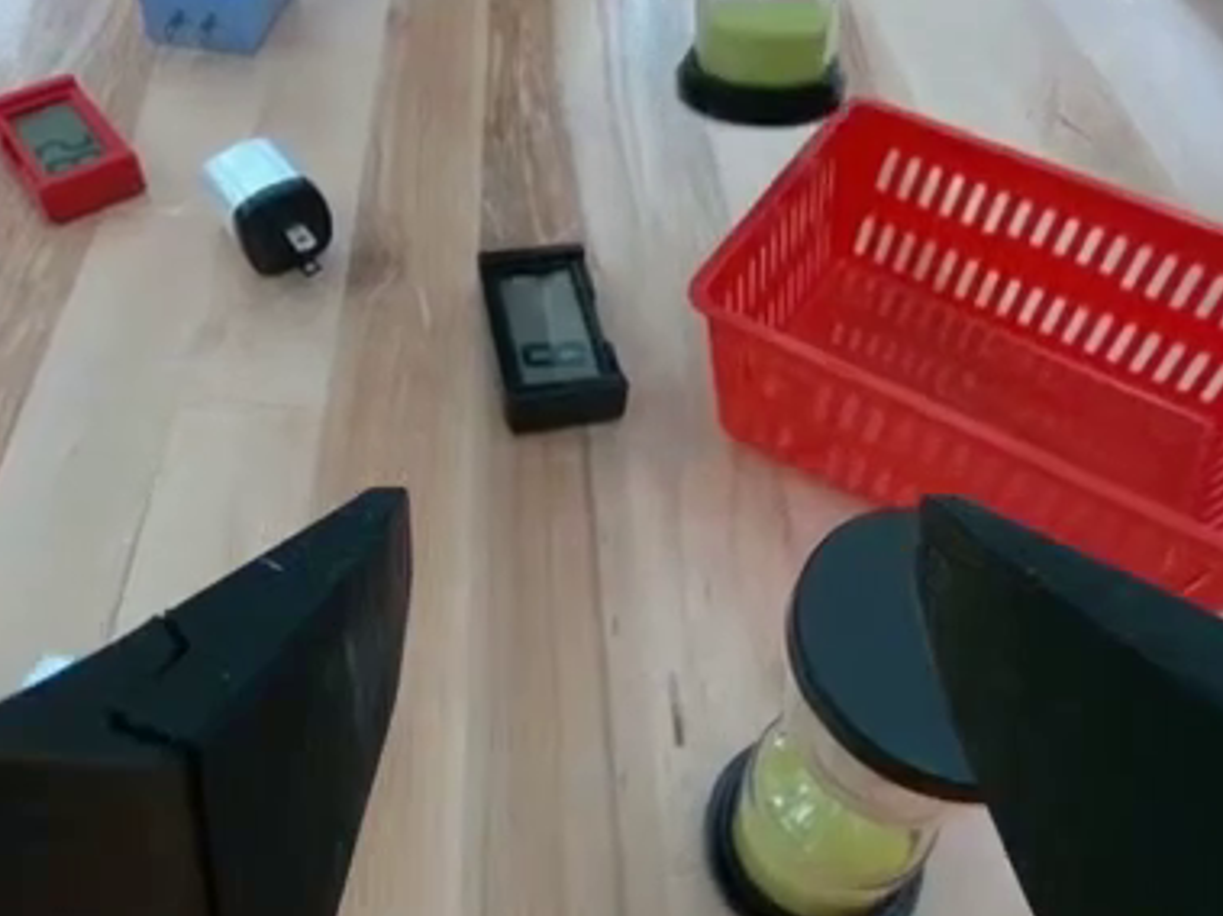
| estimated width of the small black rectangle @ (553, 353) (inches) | 1.2 |
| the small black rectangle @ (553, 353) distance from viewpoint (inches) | 12.2 |
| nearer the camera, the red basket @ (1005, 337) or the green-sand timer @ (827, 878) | green-sand timer |
